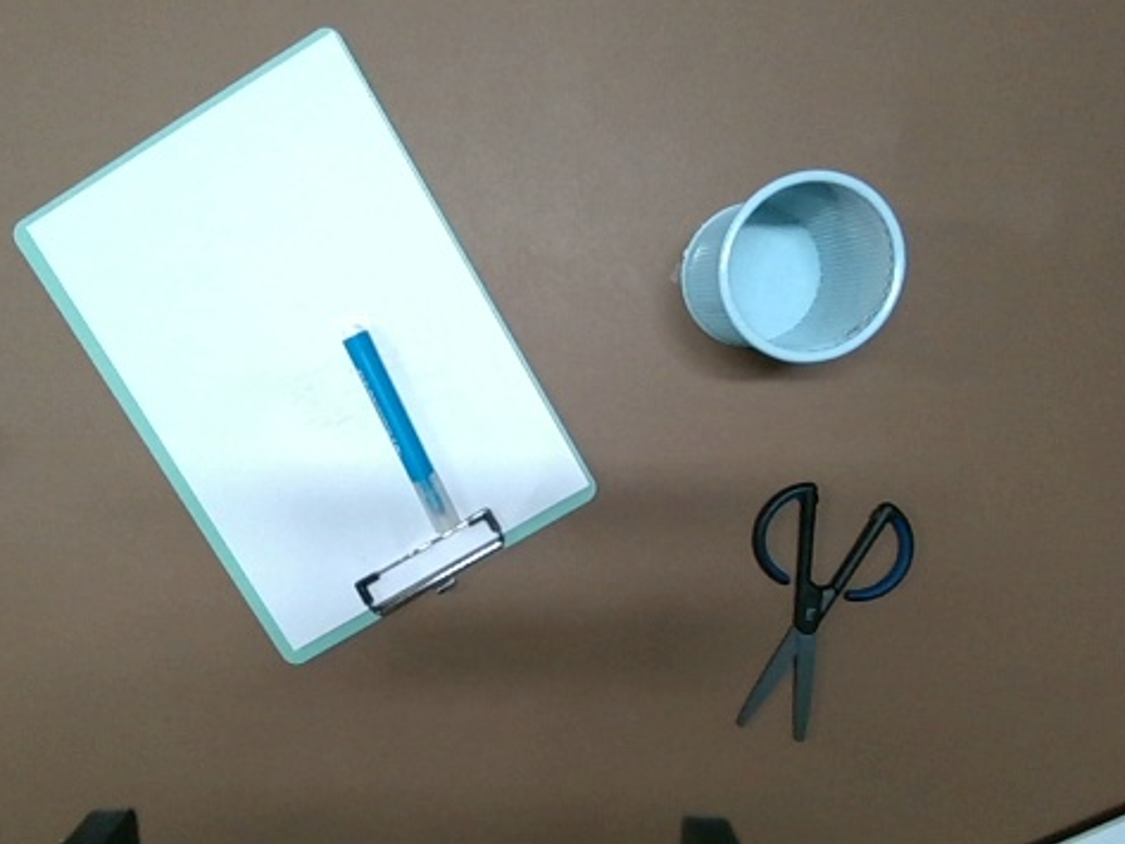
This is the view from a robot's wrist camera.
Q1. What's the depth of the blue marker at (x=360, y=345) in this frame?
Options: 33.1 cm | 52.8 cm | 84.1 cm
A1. 52.8 cm

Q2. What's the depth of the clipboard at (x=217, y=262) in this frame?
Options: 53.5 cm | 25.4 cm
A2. 53.5 cm

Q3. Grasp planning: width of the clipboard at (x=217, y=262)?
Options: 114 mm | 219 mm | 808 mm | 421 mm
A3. 219 mm

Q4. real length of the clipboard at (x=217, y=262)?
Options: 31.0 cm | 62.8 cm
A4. 31.0 cm

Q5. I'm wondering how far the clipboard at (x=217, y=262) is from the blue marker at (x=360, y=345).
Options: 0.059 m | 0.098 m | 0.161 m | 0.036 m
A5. 0.098 m

